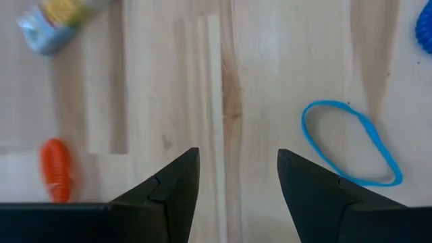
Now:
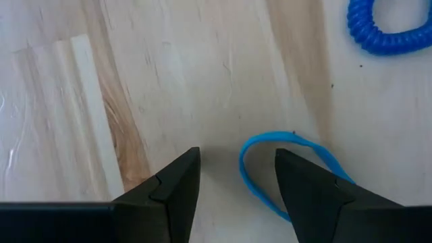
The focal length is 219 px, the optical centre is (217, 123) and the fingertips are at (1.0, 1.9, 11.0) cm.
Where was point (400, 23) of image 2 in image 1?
out of view
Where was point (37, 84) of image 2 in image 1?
[182, 43]
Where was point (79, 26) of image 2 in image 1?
[214, 8]
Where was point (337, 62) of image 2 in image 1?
[398, 57]
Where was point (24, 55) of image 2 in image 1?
[178, 24]
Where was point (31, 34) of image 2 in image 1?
[184, 10]
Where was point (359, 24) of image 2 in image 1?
[424, 29]
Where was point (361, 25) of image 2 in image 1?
[426, 30]
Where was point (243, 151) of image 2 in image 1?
[306, 109]
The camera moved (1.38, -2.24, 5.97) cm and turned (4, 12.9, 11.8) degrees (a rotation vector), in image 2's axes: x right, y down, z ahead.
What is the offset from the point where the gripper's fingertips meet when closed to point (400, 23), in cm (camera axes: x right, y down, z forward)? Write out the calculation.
Same point in image 1: out of view, so can't triangulate
Estimated depth: about 10.9 cm
Right of the camera = (x - centre x) * depth / focal length = (400 - 217) * 10.9 / 219 = 9.1 cm
Down from the camera = (y - centre y) * depth / focal length = (23 - 123) * 10.9 / 219 = -5.0 cm
Offset = (right, down, depth) - fingertips = (9.1, -5.0, 10.9) - (1.0, 1.9, 11.0) = (8.1, -6.9, -0.1) cm
Between the fingers? no
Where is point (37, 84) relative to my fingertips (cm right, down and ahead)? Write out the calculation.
Same point in image 1: (182, 43)
Lens distortion: small
Corrected for the turn = (182, 43) rotated by (-4, -12.9, -11.8) degrees = (115, 69)
Shift in x = 115 - 37 = 78 px
Pixels from centre = 115 - 217 = -102 px
Depth = (focal length * move right - pixels from centre * move ahead) / shift = (219 * 1.38 - (-102) * 5.97) / 78 = (302.22 - (-608.94)) / 78 = 911.16 / 78 = 11.7 cm
Right of the camera = (x - centre x) * depth / focal length = (37 - 217) * 11.7 / 219 = -9.6 cm
Down from the camera = (y - centre y) * depth / focal length = (84 - 123) * 11.7 / 219 = -2.1 cm
Offset = (right, down, depth) - fingertips = (-9.6, -2.1, 11.7) - (1.0, 1.9, 11.0) = (-10.6, -4.0, 0.7) cm
Between the fingers? no
